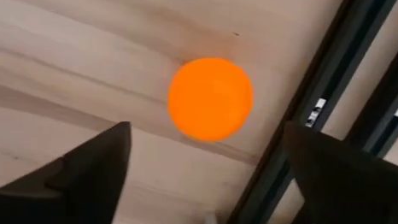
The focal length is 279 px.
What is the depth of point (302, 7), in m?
0.186
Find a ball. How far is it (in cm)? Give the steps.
Position in the image: (211, 98)
Edge pixels: (167, 99), (253, 99)
Size in pixels = 253 - 167 = 86 px
Real size ≈ 5.2 cm
Distance = focal length * real size / size in pixels = 279 * 5.2 / 86 = 16.9 cm
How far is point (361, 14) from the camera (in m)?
0.171
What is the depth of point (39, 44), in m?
0.191
